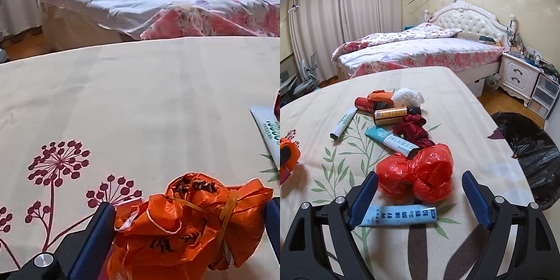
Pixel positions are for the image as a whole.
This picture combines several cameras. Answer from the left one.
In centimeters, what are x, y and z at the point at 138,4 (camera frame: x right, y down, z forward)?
(-1.6, -37.4, 67.8)

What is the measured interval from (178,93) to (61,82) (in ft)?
0.499

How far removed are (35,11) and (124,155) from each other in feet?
9.136

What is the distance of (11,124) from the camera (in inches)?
10.92

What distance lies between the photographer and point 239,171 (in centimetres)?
19.2

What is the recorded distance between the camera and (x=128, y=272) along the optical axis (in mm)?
100

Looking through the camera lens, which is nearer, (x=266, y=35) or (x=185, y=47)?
(x=185, y=47)

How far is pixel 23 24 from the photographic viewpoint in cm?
242.7

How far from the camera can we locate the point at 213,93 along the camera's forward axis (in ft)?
0.897

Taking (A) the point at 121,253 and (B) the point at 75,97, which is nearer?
(A) the point at 121,253

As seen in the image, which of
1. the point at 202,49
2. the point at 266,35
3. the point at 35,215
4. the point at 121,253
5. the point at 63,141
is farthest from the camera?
the point at 266,35

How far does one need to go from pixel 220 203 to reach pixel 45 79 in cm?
30.9

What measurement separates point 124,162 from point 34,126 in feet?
0.385

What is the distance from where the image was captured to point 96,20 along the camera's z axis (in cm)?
84.6

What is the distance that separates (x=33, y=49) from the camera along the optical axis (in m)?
2.230

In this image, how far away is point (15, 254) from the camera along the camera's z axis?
0.526ft

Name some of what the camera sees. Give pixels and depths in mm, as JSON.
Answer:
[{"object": "orange bag", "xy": [186, 238], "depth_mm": 101}]

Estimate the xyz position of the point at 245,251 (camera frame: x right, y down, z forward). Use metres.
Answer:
(0.045, 0.051, 0.107)
